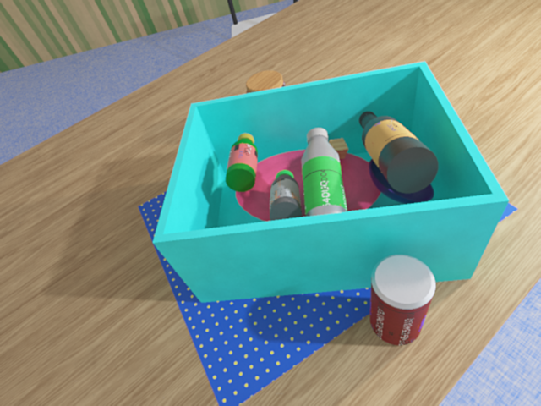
> How far is the block at (339,147) from me, looking through this camera, in cm?
around 59.2 cm
> Need depth of the bottle at (242,164) from the camera. Use cm.
around 53.4 cm
> how far away is the can at (400,299) from the camera in this shot
Use cm.
around 36.1 cm
> So how far away from us is point (364,64) in this picture, in cm?
around 90.2 cm
> depth of point (16,392)
Use cm.
around 50.7 cm
> Depth of point (106,122) from the viewer, in cm?
around 97.8 cm
> Estimate the camera's range to point (112,350). Use cm.
around 52.1 cm
